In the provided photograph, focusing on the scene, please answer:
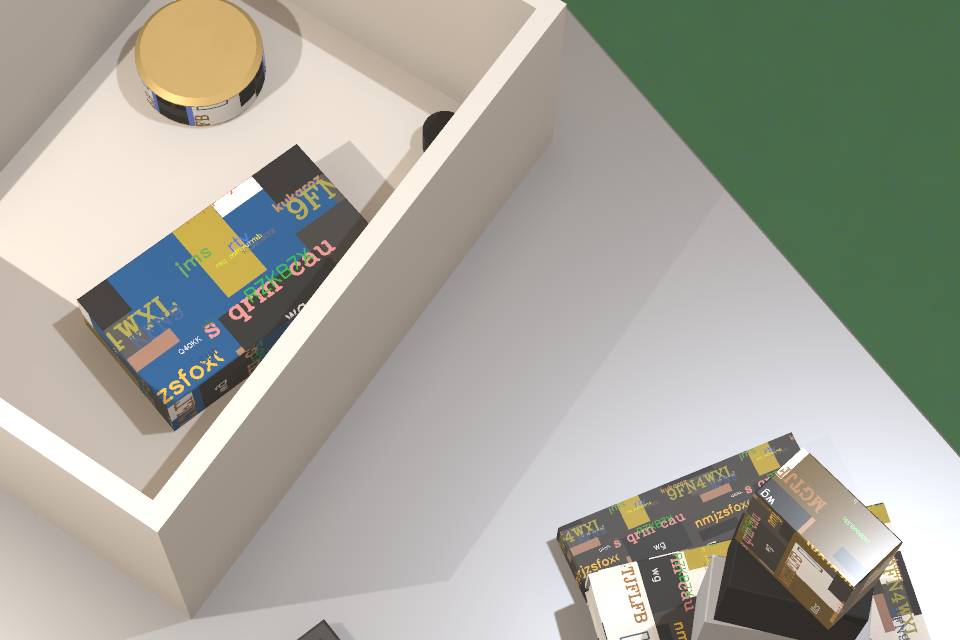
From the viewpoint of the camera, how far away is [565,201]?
1.40 meters

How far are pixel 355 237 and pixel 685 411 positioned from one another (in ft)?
0.78

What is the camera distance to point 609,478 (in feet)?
4.34

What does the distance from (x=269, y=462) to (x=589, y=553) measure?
0.20m

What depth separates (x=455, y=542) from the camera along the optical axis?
1.30 meters

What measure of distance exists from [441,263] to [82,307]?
226 millimetres

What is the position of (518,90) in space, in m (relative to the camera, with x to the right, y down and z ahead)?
(0.023, -0.138, 1.276)

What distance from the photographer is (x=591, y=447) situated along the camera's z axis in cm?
133.2

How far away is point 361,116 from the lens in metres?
1.42

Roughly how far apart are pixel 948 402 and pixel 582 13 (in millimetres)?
603

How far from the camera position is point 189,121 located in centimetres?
140.6

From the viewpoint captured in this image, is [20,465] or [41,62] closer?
[20,465]

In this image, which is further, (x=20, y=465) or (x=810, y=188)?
(x=810, y=188)

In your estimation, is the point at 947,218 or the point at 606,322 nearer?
the point at 606,322

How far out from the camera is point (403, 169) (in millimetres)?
1406

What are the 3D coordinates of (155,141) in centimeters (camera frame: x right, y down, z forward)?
(-21.6, -11.9, 141.1)

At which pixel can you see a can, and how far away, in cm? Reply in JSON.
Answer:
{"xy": [200, 61], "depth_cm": 139.6}

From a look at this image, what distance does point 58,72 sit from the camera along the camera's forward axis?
54.87 inches
